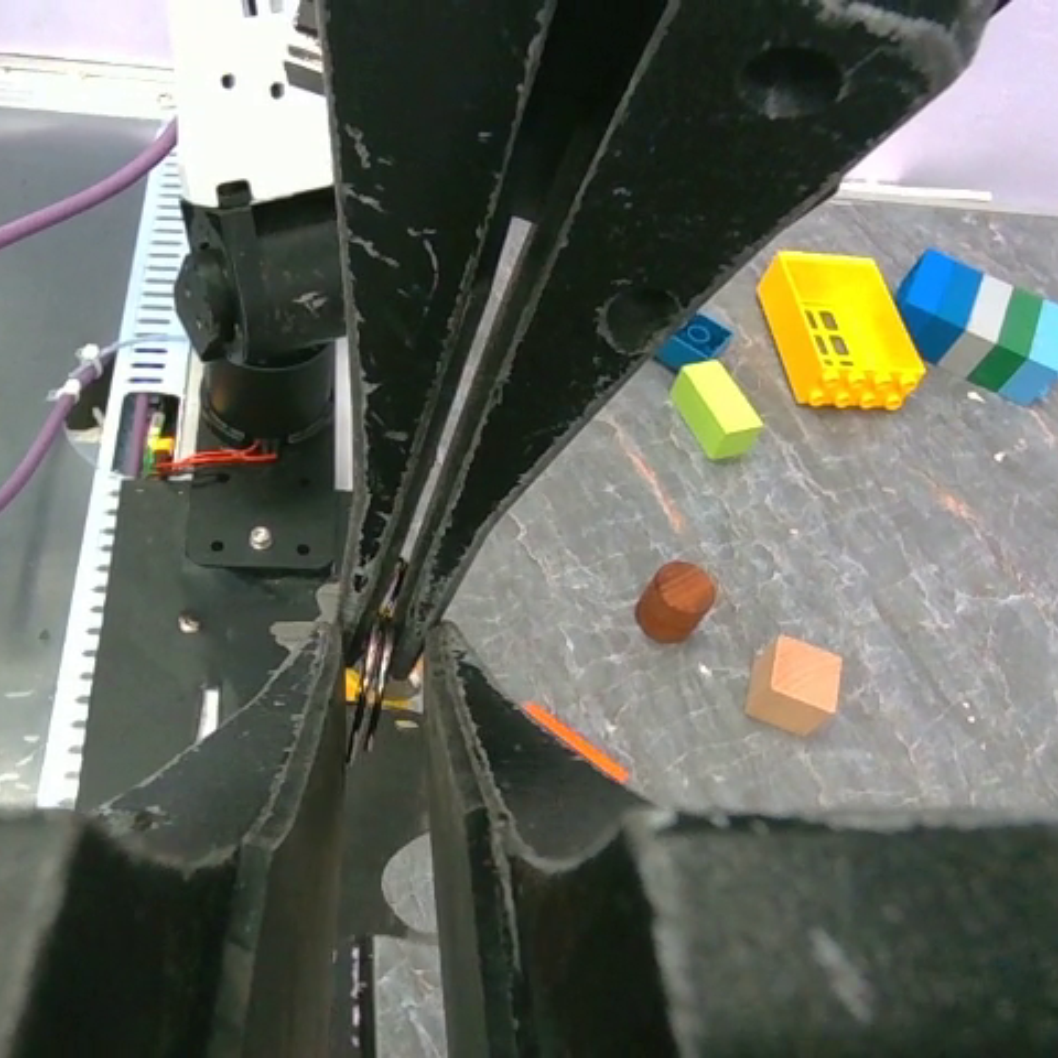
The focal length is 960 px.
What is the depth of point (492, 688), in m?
0.11
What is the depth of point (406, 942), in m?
0.37
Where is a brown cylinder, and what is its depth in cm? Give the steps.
Pixel: (673, 600)
Edges: (648, 637), (701, 567)
Apparent size = √((701 − 648)² + (637 − 567)²) = 88 px
Real size ≈ 4.1 cm
Distance = focal length × real size ÷ apparent size = 960 × 4.1 ÷ 88 = 44.7 cm
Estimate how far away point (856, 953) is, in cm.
3.1
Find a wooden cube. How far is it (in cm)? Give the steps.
Pixel: (794, 684)
Edges: (779, 727), (812, 644)
Apparent size = √((812 − 779)² + (727 − 644)²) = 89 px
Real size ≈ 4.1 cm
Distance = focal length × real size ÷ apparent size = 960 × 4.1 ÷ 89 = 44.2 cm
